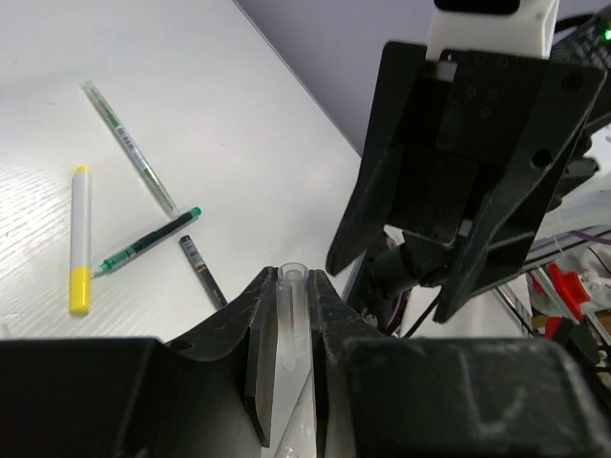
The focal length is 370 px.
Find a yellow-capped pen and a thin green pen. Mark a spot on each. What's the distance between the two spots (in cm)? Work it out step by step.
Yellow-capped pen: at (81, 180), depth ≈ 30.2 cm
Thin green pen: at (130, 148), depth ≈ 34.9 cm
Offset in the image plane ≈ 4.1 cm
Depth offset = 34.9 − 30.2 = 4.7 cm
Straight-line distance = √(offset in the image plane² + depth offset²) = √(4.1² + 4.7²) = 6.2 cm
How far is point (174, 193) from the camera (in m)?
0.370
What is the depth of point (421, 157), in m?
0.198
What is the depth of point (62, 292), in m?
0.263
